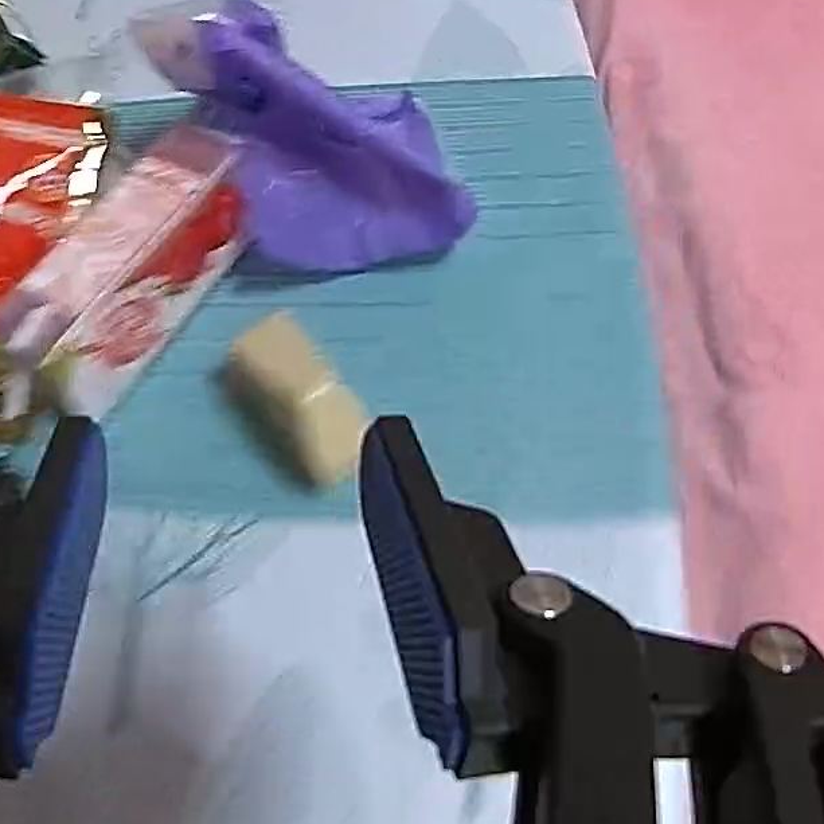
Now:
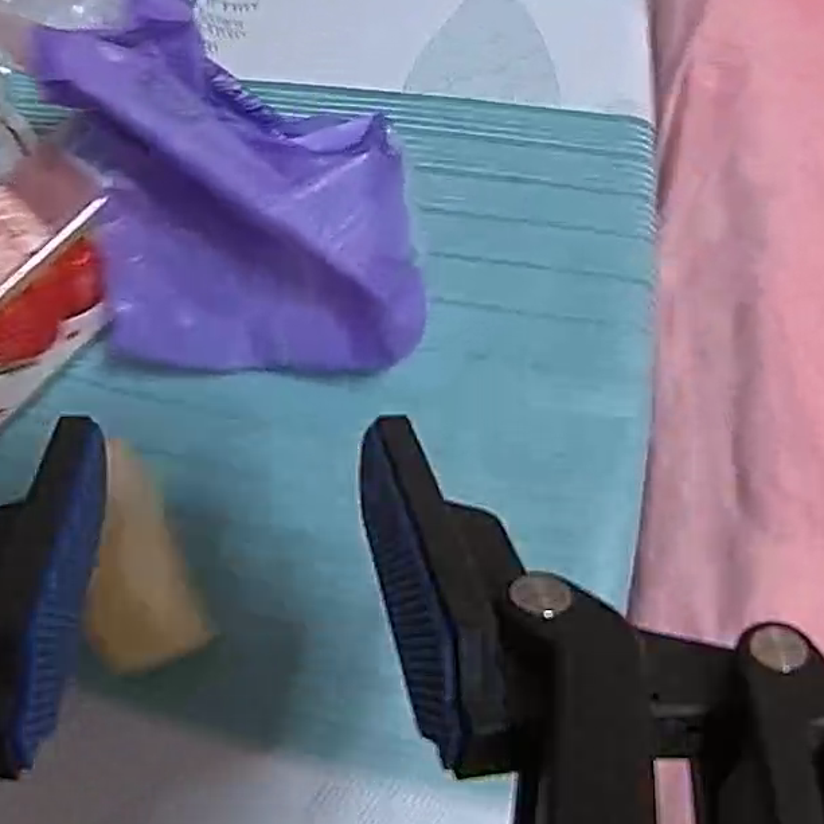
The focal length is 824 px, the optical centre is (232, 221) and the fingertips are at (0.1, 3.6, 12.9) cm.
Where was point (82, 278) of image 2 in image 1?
[224, 215]
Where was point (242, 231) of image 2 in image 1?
[338, 170]
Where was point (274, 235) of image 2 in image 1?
[361, 170]
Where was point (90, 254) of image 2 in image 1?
[230, 195]
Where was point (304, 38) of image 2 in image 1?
[328, 57]
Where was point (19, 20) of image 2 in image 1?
[173, 23]
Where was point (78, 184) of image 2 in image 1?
[214, 146]
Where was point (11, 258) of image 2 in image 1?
[174, 199]
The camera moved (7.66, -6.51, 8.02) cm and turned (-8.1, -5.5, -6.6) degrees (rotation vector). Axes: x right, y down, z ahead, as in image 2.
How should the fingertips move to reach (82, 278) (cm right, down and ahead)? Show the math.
In image 1: (224, 215)
Lens distortion: small
With the camera's turn undone = (224, 215) rotated by (8.1, 5.5, 6.6) degrees = (311, 101)
Shift in x = 311 − 82 = 229 px
Pixels from centre = 311 − 232 = 79 px
Depth = (focal length × move right − pixels from centre × move ahead) ÷ shift = (824 × 7.66 − 79 × 8.02) ÷ 229 = (6311.84 − 633.58) ÷ 229 = 5678.26 ÷ 229 = 24.8 cm
Right of the camera = (x − centre x) × depth ÷ focal length = (82 − 232) × 24.8 ÷ 824 = -4.5 cm
Down from the camera = (y − centre y) × depth ÷ focal length = (278 − 221) × 24.8 ÷ 824 = 1.7 cm
Offset = (right, down, depth) − fingertips = (-4.5, 1.7, 24.8) − (0.1, 3.6, 12.9) = (-4.6, -1.9, 11.9) cm
Between the fingers? no
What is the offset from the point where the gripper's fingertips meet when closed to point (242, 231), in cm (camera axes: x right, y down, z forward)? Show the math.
In image 1: (338, 170)
Lens distortion: small
With the camera's turn undone = (338, 170) rotated by (8.1, 5.5, 6.6) degrees = (435, 67)
Shift in x = 435 − 242 = 193 px
Pixels from centre = 435 − 232 = 203 px
Depth = (focal length × move right − pixels from centre × move ahead) ÷ shift = (824 × 7.66 − 203 × 8.02) ÷ 193 = (6311.84 − 1628.06) ÷ 193 = 4683.78 ÷ 193 = 24.3 cm
Right of the camera = (x − centre x) × depth ÷ focal length = (242 − 232) × 24.3 ÷ 824 = 0.3 cm
Down from the camera = (y − centre y) × depth ÷ focal length = (231 − 221) × 24.3 ÷ 824 = 0.3 cm
Offset = (right, down, depth) − fingertips = (0.3, 0.3, 24.3) − (0.1, 3.6, 12.9) = (0.2, -3.3, 11.4) cm
Between the fingers? no
